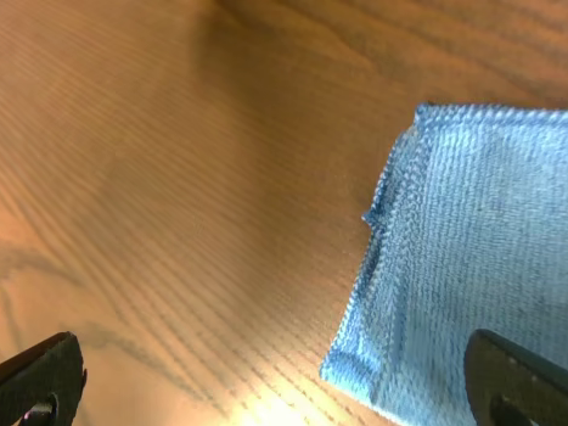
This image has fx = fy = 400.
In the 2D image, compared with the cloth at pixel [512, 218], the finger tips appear lower.
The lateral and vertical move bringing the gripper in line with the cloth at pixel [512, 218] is 9.0 centimetres right and 1.1 centimetres up.
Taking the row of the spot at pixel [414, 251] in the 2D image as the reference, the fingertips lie below it.
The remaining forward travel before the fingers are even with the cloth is 6.0 centimetres.
